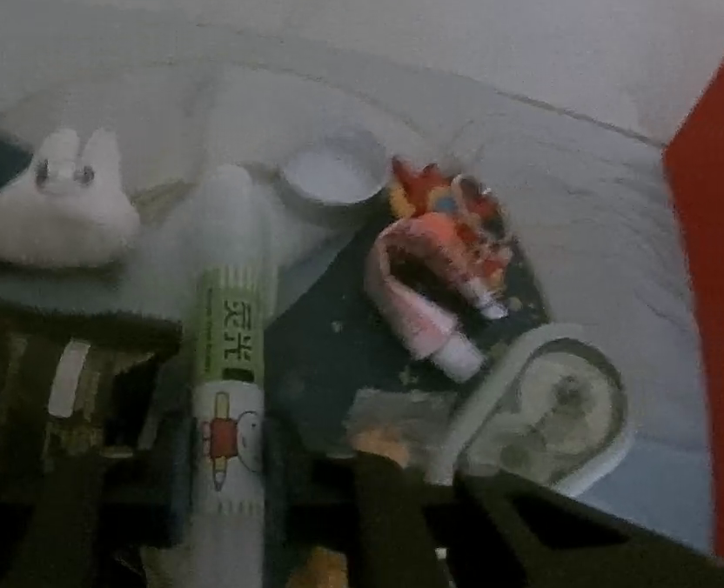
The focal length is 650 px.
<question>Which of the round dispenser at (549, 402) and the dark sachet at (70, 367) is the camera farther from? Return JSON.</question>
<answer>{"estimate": "round dispenser"}</answer>
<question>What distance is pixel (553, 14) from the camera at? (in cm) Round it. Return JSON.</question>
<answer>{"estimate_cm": 33}</answer>
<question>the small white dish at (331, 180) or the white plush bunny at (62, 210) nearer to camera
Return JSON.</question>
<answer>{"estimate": "white plush bunny"}</answer>
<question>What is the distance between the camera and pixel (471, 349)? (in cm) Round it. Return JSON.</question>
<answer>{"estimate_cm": 20}</answer>
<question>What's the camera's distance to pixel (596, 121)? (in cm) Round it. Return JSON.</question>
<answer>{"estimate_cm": 29}</answer>
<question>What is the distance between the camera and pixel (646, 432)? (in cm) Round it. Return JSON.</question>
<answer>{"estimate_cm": 21}</answer>
